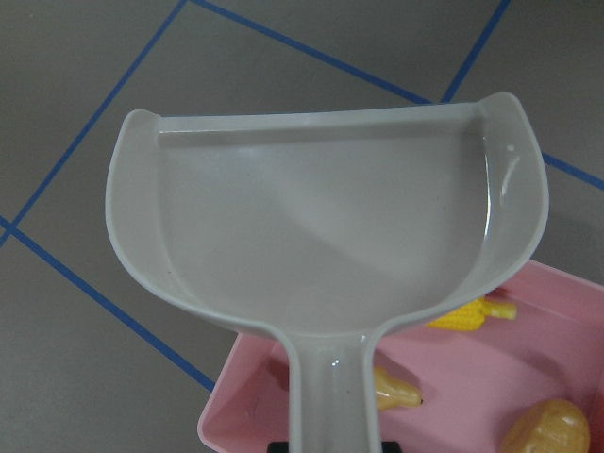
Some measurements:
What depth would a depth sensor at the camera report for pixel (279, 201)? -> 25.3 centimetres
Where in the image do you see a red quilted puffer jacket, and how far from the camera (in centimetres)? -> I can't spot any red quilted puffer jacket.
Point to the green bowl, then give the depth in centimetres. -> This image doesn't seem to have a green bowl in it.
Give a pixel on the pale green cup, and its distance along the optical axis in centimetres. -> This photo doesn't show any pale green cup.
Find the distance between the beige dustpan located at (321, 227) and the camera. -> 24.8 centimetres
